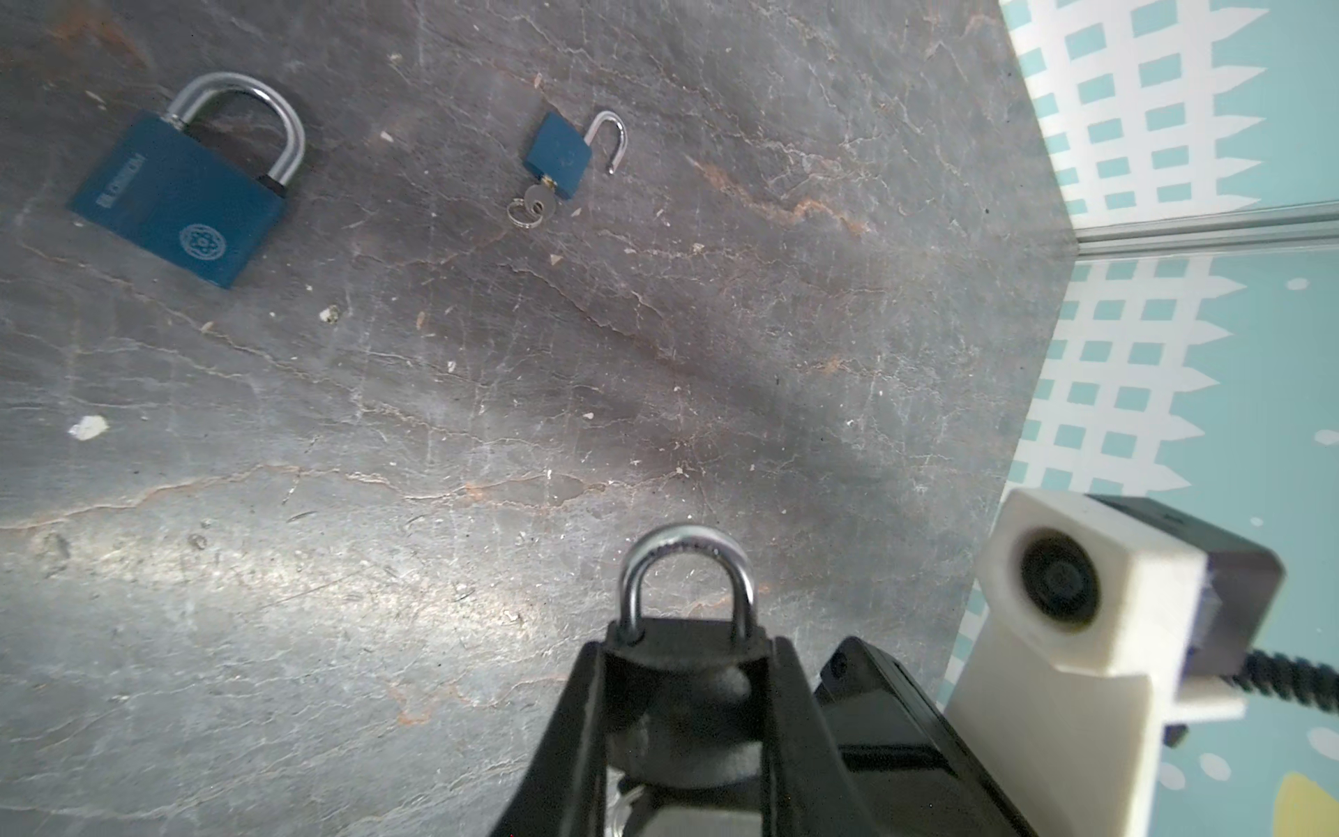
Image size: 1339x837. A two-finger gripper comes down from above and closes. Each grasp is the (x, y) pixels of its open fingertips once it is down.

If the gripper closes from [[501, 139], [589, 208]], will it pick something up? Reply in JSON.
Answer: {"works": true}

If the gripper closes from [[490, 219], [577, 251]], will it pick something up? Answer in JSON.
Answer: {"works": false, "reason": "slips"}

